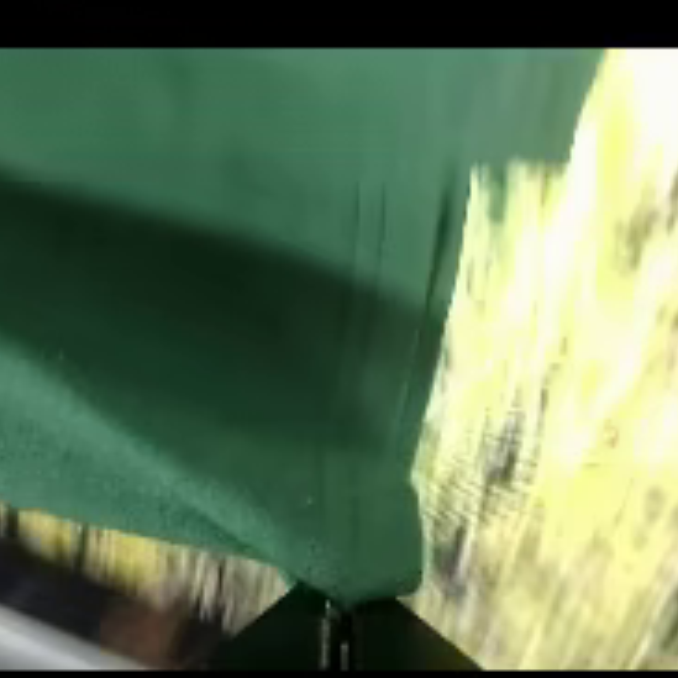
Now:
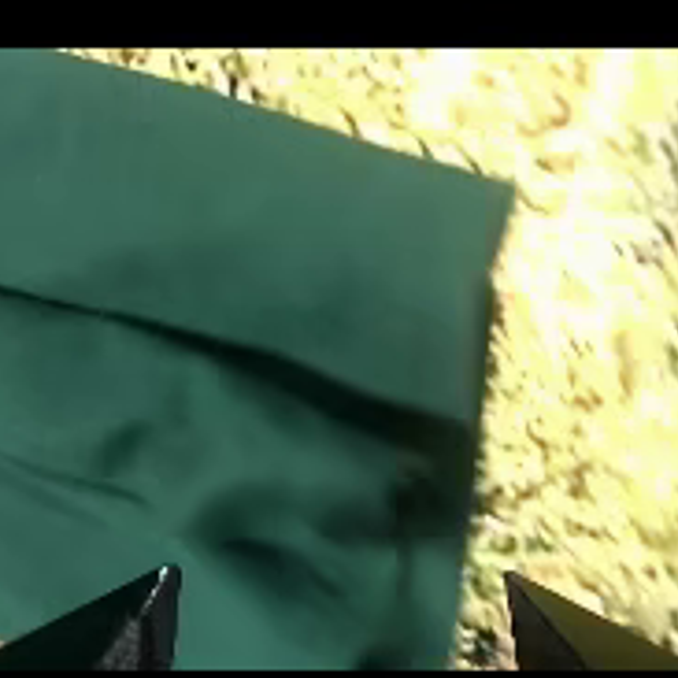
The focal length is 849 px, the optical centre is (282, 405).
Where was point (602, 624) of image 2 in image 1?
on the gripper
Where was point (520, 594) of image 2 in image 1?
on the gripper
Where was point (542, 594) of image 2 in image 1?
on the gripper
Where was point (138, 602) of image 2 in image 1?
on the gripper
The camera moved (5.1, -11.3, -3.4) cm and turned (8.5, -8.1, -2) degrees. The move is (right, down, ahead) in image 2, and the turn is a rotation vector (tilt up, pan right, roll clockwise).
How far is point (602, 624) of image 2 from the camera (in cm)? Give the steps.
Match in image 1: it moves with the camera, so can't triangulate
Depth ≈ 15.6 cm
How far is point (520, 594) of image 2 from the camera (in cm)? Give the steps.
Match in image 1: it moves with the camera, so can't triangulate
Depth ≈ 17.8 cm
